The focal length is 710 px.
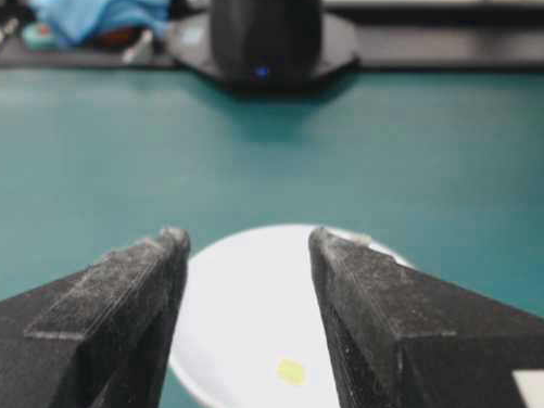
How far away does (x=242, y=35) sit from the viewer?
70.3 cm

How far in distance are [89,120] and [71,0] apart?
174 mm

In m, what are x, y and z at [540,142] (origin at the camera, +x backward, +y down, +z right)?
(-0.665, -0.057, 0.251)

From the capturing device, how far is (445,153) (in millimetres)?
649

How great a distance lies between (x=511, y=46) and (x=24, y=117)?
55.1 centimetres

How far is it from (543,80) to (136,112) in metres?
0.433

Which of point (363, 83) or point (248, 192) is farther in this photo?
point (363, 83)

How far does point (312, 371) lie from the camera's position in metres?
0.419

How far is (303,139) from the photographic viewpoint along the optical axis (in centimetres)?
66.8

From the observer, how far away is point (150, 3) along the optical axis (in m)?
0.803

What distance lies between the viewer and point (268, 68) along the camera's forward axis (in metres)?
0.716

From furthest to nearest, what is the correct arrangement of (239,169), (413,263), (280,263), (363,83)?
1. (363,83)
2. (239,169)
3. (413,263)
4. (280,263)

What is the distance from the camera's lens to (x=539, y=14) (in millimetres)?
882

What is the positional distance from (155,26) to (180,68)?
0.204 ft

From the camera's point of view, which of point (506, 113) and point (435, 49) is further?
point (435, 49)

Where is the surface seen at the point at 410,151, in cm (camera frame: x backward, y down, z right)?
(-65.2, -4.8, 12.8)

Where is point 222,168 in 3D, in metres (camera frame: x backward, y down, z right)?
(-0.628, -0.031, -0.044)

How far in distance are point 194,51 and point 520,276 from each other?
1.356 feet

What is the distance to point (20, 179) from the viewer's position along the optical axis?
615 millimetres

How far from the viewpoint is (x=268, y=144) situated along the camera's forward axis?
661 millimetres

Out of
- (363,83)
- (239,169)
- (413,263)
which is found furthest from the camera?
(363,83)

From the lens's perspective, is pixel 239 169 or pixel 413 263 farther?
pixel 239 169

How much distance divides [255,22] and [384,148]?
17.8cm
